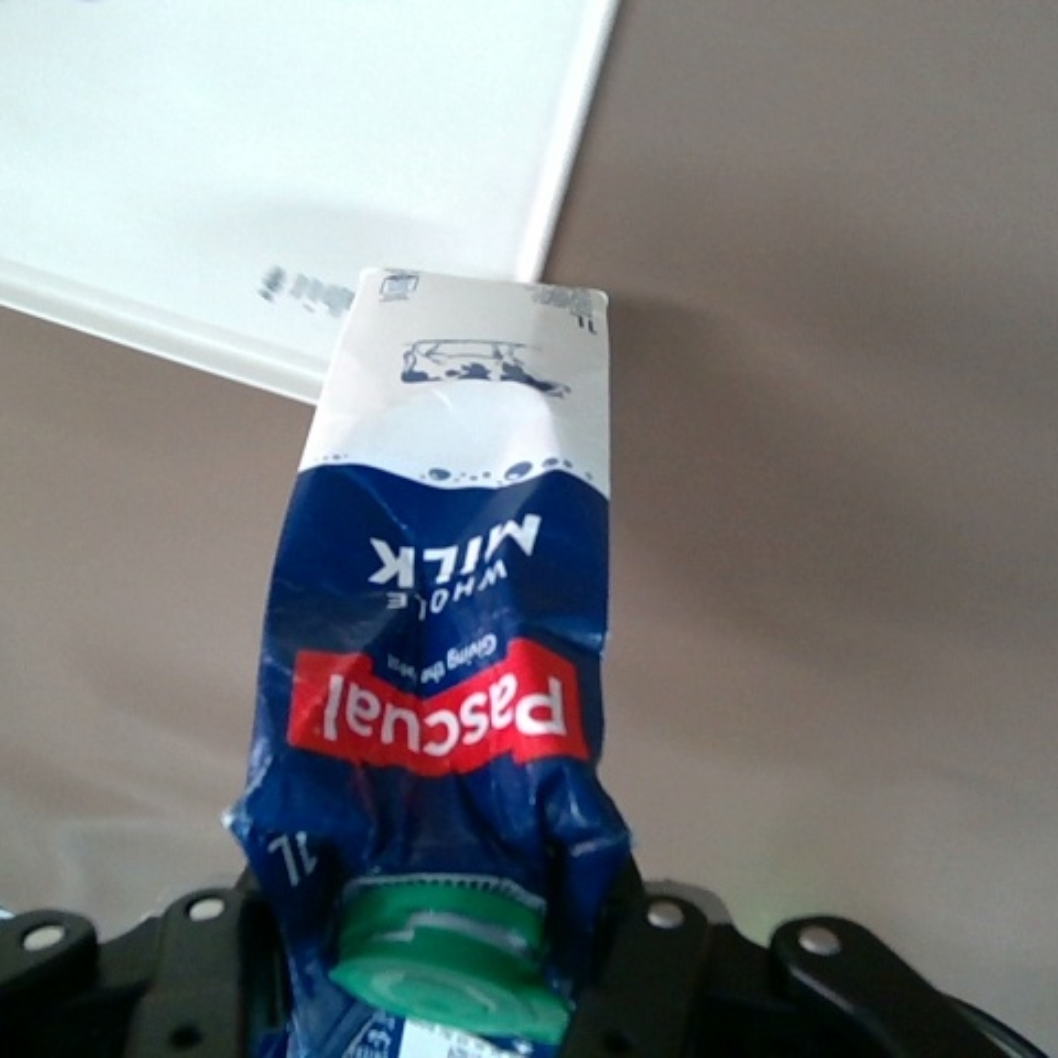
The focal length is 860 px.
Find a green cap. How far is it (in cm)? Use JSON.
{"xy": [448, 953], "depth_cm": 11.5}
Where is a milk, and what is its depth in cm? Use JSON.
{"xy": [455, 596], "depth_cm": 15.4}
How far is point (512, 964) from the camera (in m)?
0.12
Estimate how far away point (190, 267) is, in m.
0.38
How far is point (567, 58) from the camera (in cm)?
31.0
